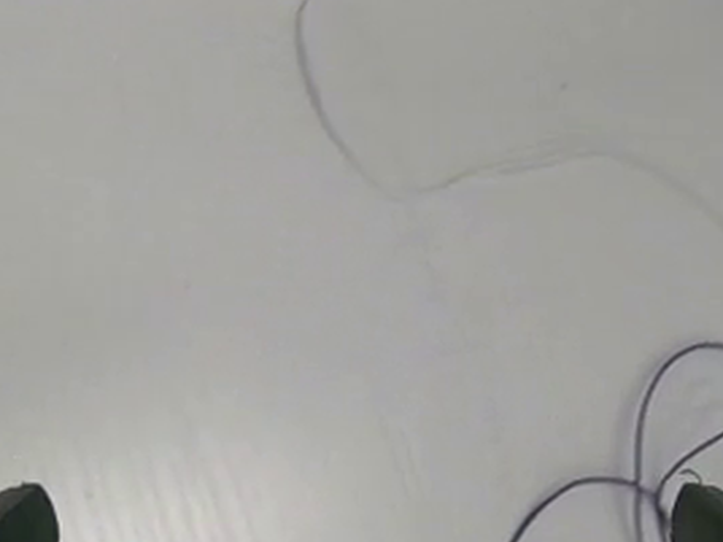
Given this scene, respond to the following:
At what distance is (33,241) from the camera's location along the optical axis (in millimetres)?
310

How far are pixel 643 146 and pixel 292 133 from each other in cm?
15.6

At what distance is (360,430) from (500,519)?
6.0 centimetres

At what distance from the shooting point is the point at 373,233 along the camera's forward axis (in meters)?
0.364

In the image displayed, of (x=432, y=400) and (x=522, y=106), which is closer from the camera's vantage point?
(x=432, y=400)

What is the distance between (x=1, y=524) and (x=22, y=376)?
17.7 centimetres

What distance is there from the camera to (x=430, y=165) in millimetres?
383

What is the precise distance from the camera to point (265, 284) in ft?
1.116

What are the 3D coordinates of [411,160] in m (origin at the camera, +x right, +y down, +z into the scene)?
(0.018, -0.038, 0.380)

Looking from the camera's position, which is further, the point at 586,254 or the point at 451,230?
the point at 586,254

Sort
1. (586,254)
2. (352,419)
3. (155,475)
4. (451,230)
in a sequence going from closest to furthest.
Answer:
(155,475) < (352,419) < (451,230) < (586,254)

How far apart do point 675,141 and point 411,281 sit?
15.0 cm

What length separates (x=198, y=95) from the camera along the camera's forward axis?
0.350m

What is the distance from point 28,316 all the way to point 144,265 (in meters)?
0.039

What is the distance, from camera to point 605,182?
0.421m

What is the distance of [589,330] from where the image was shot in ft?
1.300

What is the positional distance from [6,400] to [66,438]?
0.063ft

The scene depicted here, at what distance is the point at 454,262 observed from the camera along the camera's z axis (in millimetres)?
377

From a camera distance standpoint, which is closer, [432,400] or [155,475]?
[155,475]

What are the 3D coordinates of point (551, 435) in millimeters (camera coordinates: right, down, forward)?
(68, 59, 375)

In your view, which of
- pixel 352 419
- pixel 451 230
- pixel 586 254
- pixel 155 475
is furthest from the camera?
pixel 586 254

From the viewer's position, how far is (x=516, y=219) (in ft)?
1.296

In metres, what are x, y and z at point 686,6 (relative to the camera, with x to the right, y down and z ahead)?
(0.142, -0.114, 0.473)
